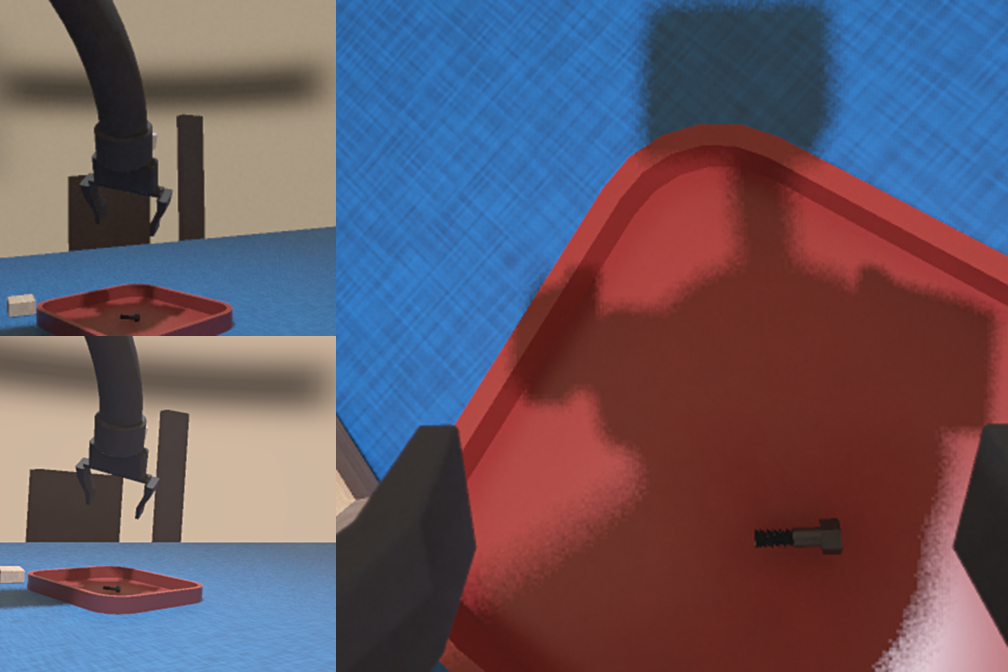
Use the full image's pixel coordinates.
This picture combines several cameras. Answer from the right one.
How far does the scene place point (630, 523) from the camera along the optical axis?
9.03 inches

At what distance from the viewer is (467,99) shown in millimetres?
262

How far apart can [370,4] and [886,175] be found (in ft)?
0.697

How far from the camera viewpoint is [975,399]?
0.707ft

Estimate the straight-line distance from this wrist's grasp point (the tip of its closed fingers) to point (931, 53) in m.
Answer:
0.191

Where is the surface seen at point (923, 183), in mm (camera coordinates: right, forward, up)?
(81, 229, 50)

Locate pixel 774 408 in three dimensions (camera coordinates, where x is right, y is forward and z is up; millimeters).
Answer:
(33, 226, -23)

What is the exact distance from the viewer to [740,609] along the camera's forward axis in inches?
8.67

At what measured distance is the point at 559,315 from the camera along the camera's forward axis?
0.761 ft

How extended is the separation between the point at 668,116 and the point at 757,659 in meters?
0.183

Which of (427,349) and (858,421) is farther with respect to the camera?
(427,349)

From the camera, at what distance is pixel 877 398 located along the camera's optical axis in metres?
0.221

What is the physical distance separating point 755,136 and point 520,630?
17.9 centimetres

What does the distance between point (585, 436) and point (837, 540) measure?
0.087 metres

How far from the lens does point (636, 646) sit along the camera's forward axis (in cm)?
22.5

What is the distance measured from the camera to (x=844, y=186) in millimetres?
211

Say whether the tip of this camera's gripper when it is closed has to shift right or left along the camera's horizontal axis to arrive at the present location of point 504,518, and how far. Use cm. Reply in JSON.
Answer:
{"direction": "left", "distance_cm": 6.4}

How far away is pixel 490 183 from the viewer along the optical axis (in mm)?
256

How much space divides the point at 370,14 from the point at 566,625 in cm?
24.5

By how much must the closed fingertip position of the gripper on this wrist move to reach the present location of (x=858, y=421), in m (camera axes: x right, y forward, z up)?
(0.052, 0.117, -0.004)

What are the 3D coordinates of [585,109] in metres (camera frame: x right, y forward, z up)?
(-0.032, 0.253, 0.083)

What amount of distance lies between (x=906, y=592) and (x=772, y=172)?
0.137 metres

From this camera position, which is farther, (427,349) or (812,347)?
(427,349)
